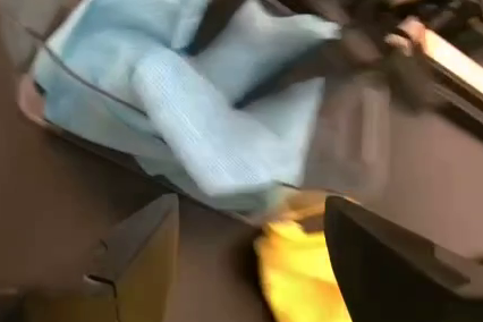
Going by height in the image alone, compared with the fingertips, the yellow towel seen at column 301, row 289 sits lower.
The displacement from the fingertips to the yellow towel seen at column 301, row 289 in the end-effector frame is 4.8 centimetres right, 13.3 centimetres down and 11.3 centimetres forward.
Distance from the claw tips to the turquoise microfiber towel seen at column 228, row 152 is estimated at 10.6 centimetres.
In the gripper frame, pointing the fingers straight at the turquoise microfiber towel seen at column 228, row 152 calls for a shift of 0.5 centimetres left and 2.3 centimetres down.
